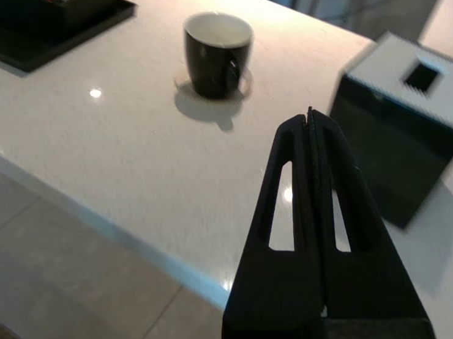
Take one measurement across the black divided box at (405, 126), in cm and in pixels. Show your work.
True span ≈ 11.5 cm
Endpoints: (340, 82), (452, 158)
Span in pixels = sqrt((452 - 340)^2 + (158 - 82)^2) = 135 px
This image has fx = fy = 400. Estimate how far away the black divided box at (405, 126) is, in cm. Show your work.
Depth = focal length * true span / span in pixels = 400 * 11.5 / 135 = 34.1 cm
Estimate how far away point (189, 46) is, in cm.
49.8
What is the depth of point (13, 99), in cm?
49.1
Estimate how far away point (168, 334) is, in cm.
102.6
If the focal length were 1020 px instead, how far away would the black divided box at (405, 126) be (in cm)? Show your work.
Depth = focal length * true span / span in pixels = 1020 * 11.5 / 135 = 86.9 cm
